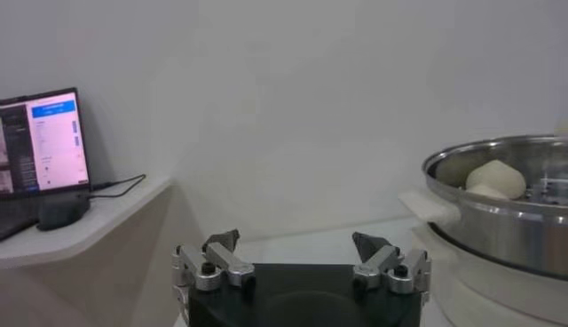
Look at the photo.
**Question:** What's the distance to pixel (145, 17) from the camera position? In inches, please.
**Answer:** 25.0

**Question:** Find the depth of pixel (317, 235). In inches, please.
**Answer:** 28.3

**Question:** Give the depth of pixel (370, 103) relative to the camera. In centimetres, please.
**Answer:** 66.1

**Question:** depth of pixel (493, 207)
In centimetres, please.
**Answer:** 29.5

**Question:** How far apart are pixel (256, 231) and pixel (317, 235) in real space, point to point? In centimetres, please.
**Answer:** 15.6

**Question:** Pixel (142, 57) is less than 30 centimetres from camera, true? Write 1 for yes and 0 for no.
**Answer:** 0

